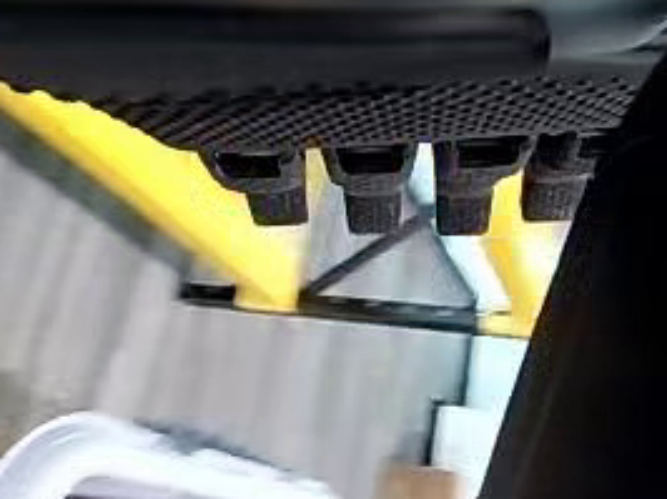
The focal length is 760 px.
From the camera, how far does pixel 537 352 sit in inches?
2.92

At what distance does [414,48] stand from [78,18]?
0.03 metres

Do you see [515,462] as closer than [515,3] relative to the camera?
No

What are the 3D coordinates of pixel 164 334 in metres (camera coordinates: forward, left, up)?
(1.155, 0.256, -0.129)

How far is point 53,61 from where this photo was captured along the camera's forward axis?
0.07 meters

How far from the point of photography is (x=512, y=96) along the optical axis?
0.267ft

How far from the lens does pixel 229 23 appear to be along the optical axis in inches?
2.42

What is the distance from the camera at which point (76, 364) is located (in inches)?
39.41

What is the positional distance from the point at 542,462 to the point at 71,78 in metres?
0.06

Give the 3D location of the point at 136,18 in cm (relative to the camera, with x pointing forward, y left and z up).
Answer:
(6.3, 1.6, 1.9)

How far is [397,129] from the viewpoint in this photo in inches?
3.63

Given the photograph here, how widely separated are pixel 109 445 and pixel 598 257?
1.144 ft

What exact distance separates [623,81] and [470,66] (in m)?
0.02

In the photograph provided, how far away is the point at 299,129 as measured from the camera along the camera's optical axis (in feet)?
0.32

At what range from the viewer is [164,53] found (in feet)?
0.21

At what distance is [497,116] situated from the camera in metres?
0.09

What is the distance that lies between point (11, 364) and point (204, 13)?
3.062 ft

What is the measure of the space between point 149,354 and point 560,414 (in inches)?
43.65

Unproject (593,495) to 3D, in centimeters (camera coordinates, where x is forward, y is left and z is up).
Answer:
(6.4, -2.2, -2.1)
